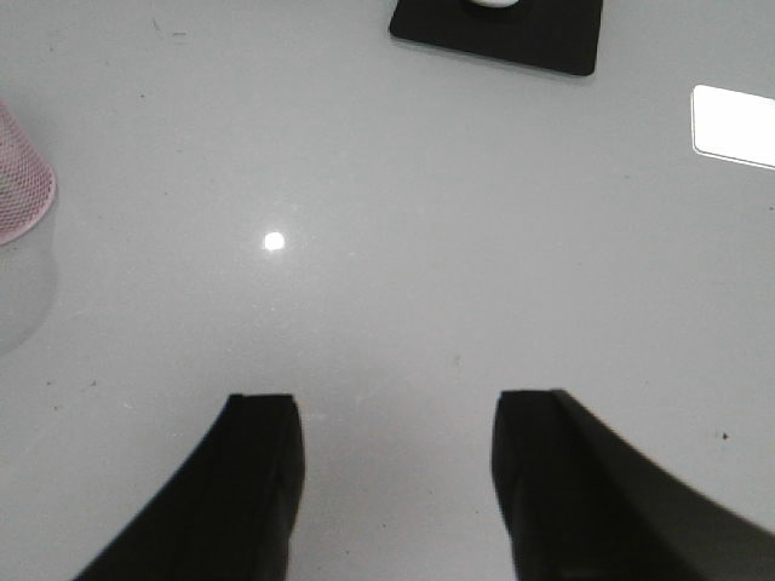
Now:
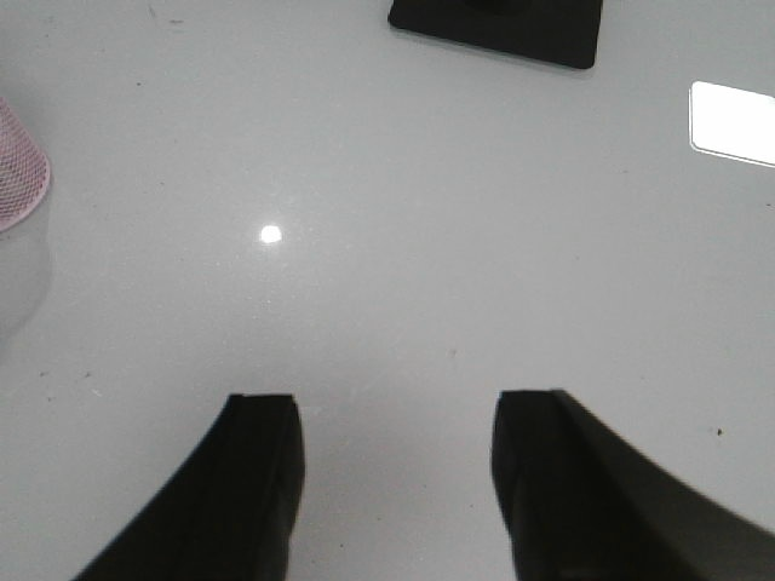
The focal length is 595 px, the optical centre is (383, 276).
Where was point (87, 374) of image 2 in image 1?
[93, 383]
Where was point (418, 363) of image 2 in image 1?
[422, 369]
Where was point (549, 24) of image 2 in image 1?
[548, 31]
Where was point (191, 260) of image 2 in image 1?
[196, 269]
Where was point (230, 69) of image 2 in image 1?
[233, 80]
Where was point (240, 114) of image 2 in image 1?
[243, 124]
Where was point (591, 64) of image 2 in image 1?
[591, 71]
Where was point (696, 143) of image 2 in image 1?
[699, 147]
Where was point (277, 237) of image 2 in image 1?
[281, 245]
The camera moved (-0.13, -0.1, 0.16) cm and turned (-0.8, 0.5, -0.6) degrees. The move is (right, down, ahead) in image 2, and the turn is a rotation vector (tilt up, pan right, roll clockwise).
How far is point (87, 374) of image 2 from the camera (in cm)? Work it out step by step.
Match in image 1: (93, 383)
Lens distortion: small
Without the rotation = (93, 383) rotated by (0.8, -0.5, 0.6) degrees = (86, 372)
Disparity in y = 372 - 374 = -2 px, too small to triangulate
Estimated depth ≈ 32.2 cm
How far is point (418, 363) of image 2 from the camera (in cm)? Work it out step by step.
Match in image 1: (422, 369)
Lens distortion: small
Without the rotation = (422, 369) rotated by (0.8, -0.5, 0.6) degrees = (416, 361)
Disparity in x = 416 - 418 = -2 px, too small to triangulate
Estimated depth ≈ 33.6 cm
